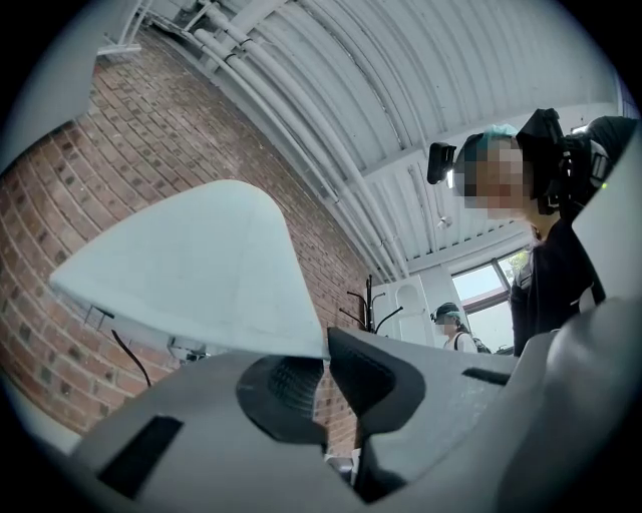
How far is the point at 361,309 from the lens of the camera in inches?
57.12

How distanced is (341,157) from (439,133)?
1.094 metres

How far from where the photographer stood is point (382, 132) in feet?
3.938

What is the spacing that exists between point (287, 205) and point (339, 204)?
2.077 feet

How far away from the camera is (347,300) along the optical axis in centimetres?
126.6

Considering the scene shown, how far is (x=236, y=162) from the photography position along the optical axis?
0.711 m

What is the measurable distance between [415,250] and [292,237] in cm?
229.7

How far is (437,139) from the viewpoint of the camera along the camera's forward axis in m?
1.003

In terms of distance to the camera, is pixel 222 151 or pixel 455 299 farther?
pixel 455 299

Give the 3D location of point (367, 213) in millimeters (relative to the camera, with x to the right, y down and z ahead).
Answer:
(579, -521, 1853)

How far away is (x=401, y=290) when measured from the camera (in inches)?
49.56

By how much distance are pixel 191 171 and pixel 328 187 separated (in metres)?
1.072

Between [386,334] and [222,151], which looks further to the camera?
[386,334]

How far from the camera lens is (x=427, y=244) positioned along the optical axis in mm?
2235

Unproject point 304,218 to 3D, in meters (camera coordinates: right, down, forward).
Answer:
(-0.134, -0.271, 1.122)

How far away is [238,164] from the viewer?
720 mm

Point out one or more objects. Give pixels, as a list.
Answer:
- shade [191, 270]

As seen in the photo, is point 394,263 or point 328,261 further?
point 394,263
